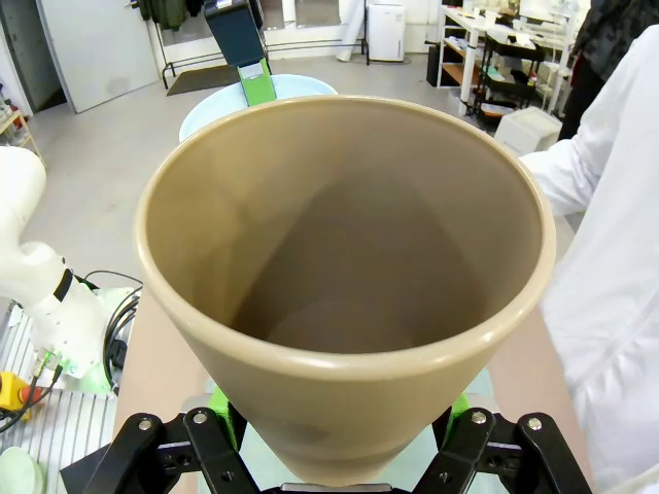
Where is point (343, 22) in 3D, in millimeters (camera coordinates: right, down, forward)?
(130, -2348, 3213)

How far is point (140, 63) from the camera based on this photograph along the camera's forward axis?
3.21 meters

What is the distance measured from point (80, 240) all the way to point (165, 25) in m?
2.31

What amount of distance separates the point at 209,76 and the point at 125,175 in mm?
1647

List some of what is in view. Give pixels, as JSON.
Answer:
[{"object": "cup", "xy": [340, 268]}]

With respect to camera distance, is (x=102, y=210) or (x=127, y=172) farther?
(x=127, y=172)

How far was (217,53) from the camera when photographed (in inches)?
131.53

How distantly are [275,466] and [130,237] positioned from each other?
191.6cm

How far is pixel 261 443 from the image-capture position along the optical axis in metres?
0.38

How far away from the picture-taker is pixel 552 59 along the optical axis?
218.7cm

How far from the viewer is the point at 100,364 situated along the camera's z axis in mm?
588

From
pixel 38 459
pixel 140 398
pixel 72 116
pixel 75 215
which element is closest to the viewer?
pixel 140 398

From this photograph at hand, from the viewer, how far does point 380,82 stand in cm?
300.1

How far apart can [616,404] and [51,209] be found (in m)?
3.02

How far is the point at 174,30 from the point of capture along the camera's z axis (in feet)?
9.59

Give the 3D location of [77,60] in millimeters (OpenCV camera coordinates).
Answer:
(-2633, -2053, 2854)

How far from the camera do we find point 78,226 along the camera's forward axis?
2002 millimetres

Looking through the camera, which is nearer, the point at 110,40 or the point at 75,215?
the point at 75,215
